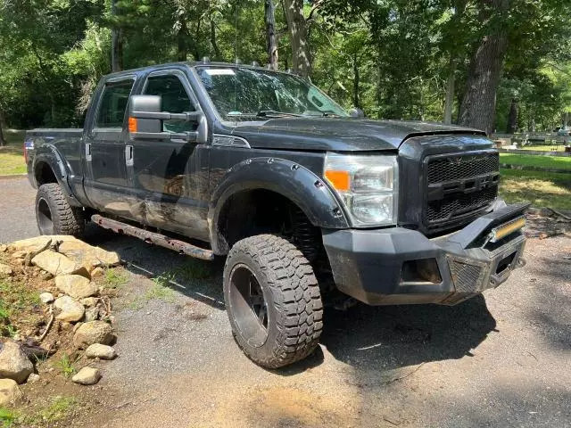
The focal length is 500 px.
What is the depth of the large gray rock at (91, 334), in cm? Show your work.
Edges: (72, 338), (114, 331)
True size ≈ 30.6 cm
Size in the image = sqrt((114 - 72)^2 + (338 - 331)^2) = 43 px
Depth = focal length * true size / size in the image = 500 * 30.6 / 43 = 355.8 cm
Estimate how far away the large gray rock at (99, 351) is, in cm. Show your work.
Edges: (85, 350), (117, 353)
True size ≈ 22.3 cm
Size in the image = sqrt((117 - 85)^2 + (353 - 350)^2) = 32 px
Depth = focal length * true size / size in the image = 500 * 22.3 / 32 = 348.4 cm
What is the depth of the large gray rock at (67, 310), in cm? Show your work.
Edges: (54, 309), (85, 309)
True size ≈ 23.6 cm
Size in the image = 85 - 54 = 31 px
Depth = focal length * true size / size in the image = 500 * 23.6 / 31 = 380.6 cm
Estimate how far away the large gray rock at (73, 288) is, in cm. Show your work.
Edges: (56, 276), (95, 294)
True size ≈ 37.8 cm
Size in the image = sqrt((95 - 56)^2 + (294 - 276)^2) = 43 px
Depth = focal length * true size / size in the image = 500 * 37.8 / 43 = 439.5 cm
